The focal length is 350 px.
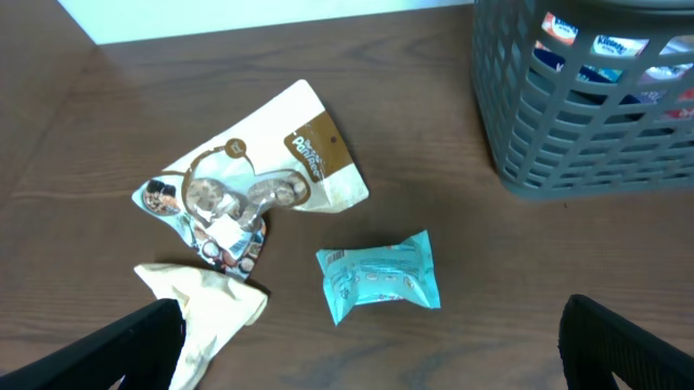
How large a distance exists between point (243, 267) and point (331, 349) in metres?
0.136

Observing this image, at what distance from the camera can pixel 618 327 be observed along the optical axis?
0.073 m

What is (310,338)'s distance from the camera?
36.6 centimetres

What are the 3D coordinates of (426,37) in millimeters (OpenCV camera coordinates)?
(123, -252, 558)

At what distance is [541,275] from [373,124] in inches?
10.90

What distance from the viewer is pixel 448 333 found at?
13.75 inches

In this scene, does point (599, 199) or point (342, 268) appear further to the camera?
point (599, 199)

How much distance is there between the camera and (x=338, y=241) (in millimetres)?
413

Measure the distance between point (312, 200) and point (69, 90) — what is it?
550 millimetres

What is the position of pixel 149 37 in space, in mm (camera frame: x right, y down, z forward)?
(-388, -306, 675)

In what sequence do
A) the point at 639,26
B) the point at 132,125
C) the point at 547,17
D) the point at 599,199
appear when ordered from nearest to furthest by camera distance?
the point at 639,26, the point at 547,17, the point at 599,199, the point at 132,125

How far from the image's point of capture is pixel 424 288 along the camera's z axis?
0.336m

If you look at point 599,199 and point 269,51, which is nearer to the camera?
point 599,199

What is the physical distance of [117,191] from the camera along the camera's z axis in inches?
19.78

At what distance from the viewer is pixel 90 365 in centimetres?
6.4

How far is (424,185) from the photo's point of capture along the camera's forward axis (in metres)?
0.431

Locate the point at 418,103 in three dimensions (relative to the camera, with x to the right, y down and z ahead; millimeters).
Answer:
(96, -130, 496)

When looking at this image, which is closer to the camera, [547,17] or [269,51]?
[547,17]

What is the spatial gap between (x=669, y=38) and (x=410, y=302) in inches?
11.36

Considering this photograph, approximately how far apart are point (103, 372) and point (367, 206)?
1.214 feet

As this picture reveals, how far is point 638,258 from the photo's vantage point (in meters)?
0.356

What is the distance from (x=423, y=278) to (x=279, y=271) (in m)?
0.166

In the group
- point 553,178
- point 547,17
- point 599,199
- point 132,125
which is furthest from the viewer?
point 132,125
